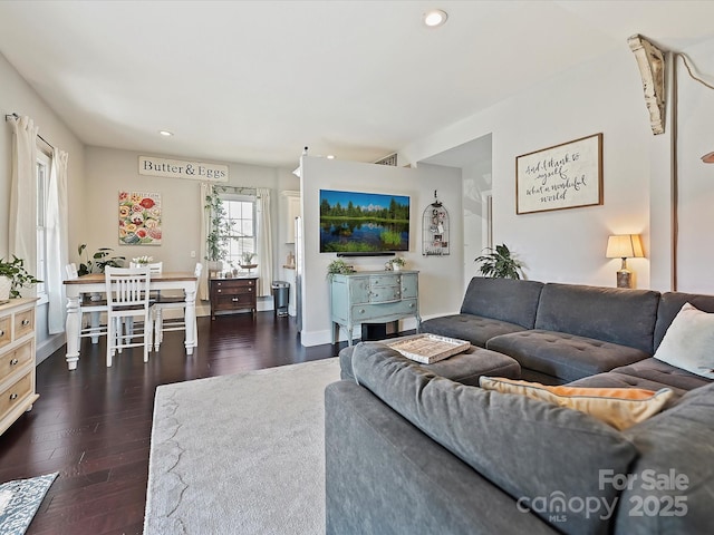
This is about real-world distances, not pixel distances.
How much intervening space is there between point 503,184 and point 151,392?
13.3ft

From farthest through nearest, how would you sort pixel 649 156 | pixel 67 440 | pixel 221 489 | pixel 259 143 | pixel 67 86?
pixel 259 143
pixel 67 86
pixel 649 156
pixel 67 440
pixel 221 489

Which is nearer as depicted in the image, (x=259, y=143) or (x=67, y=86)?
(x=67, y=86)

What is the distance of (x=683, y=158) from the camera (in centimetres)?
259

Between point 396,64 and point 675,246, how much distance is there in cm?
265

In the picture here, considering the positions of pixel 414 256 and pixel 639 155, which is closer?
pixel 639 155

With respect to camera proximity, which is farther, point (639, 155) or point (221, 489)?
point (639, 155)

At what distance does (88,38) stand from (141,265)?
2.29 metres

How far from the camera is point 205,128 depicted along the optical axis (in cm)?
459

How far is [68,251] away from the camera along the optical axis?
14.9 ft

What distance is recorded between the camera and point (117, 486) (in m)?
1.77

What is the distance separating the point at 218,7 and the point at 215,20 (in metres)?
0.15

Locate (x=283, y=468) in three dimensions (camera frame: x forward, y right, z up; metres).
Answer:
(1.87, -0.39, -1.08)

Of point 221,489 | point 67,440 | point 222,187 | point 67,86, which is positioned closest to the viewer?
point 221,489

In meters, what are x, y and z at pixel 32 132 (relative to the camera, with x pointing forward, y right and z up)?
(3.33, -3.08, 1.29)

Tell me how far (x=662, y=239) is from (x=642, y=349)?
36.3 inches

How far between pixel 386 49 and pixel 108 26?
206 cm

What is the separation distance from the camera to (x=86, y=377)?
324 centimetres

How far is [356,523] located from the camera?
110 centimetres

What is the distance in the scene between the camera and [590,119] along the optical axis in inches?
123

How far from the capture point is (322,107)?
393 centimetres

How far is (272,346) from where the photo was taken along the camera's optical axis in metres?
4.34

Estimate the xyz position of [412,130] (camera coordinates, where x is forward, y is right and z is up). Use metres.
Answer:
(4.75, 0.75, 1.85)
